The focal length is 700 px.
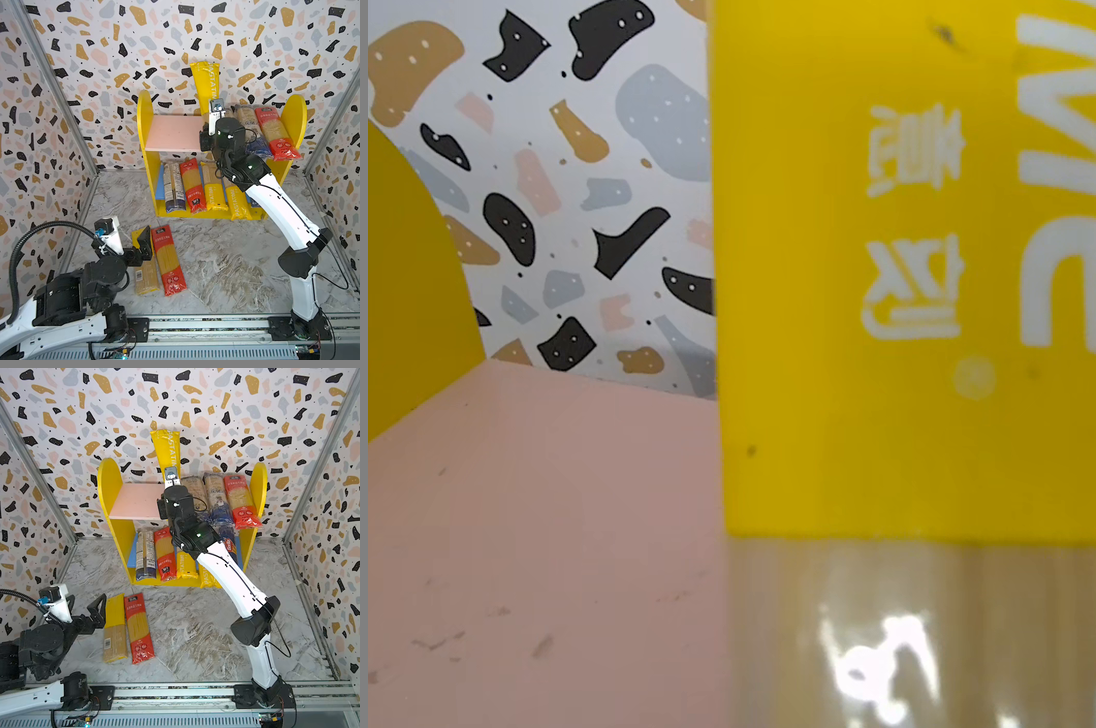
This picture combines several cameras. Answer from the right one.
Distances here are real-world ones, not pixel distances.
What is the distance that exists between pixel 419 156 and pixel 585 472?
292 mm

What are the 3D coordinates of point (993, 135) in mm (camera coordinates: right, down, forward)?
(25, -20, 61)

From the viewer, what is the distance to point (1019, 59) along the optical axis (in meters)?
0.062

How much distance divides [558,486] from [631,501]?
0.026 metres

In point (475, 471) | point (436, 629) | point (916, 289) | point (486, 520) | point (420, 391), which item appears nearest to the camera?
point (916, 289)

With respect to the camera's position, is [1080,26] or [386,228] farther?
[386,228]

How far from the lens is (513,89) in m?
0.431

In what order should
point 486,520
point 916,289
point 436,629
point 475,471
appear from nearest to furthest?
1. point 916,289
2. point 436,629
3. point 486,520
4. point 475,471

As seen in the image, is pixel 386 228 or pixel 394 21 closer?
pixel 386 228

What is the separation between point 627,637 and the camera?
0.201 meters

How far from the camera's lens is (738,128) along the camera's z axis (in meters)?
0.073

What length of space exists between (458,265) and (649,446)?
103 mm

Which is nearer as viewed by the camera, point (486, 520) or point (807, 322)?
point (807, 322)

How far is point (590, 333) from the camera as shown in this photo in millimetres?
495

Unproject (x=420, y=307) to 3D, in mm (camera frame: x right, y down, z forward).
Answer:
(-106, -20, 295)

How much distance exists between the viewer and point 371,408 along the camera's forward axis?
284 millimetres

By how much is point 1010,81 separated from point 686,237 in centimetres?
37.9

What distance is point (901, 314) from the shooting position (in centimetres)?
6.2

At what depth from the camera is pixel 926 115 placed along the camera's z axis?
63 millimetres

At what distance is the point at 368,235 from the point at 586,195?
0.185 metres

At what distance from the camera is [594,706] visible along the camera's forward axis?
0.610ft

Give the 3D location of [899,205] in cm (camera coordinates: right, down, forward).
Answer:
(1.6, -1.4, 6.3)

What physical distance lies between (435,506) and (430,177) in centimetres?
28.2
